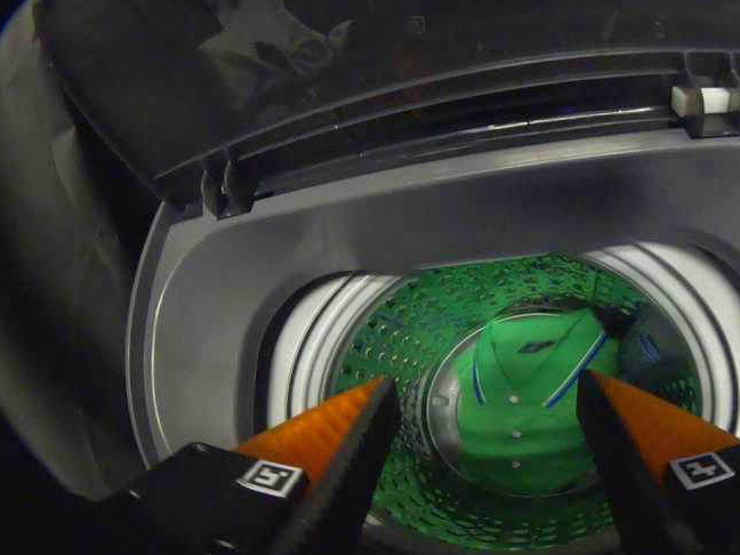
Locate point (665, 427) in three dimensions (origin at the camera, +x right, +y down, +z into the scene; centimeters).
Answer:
(8.6, 6.2, 8.0)

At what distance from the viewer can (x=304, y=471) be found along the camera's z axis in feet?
0.30

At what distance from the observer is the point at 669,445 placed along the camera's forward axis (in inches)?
2.77

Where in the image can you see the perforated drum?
[419, 327]

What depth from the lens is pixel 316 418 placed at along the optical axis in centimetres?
13.1

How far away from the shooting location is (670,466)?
5.7cm

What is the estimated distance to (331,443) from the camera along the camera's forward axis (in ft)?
0.37

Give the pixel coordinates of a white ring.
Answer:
[305,350]

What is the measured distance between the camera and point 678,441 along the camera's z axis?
70 mm

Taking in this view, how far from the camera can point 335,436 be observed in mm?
117

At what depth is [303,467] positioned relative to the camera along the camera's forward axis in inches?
3.77
